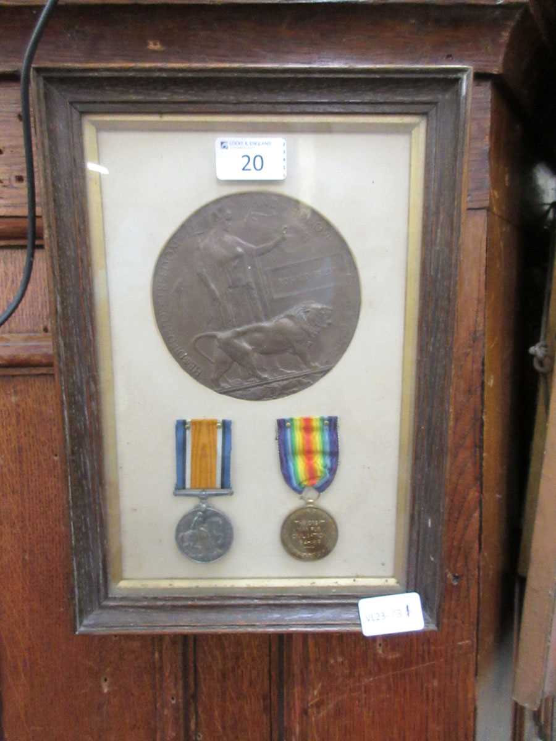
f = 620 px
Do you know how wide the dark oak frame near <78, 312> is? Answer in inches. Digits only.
8.8
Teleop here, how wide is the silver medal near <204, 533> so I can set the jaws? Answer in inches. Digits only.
1.4
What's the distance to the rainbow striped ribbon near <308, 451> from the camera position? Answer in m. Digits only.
0.376
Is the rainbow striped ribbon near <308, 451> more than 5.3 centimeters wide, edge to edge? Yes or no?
No.
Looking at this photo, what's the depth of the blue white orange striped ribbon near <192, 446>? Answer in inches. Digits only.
14.7
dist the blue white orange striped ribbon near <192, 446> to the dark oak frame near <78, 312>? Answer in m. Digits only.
0.102
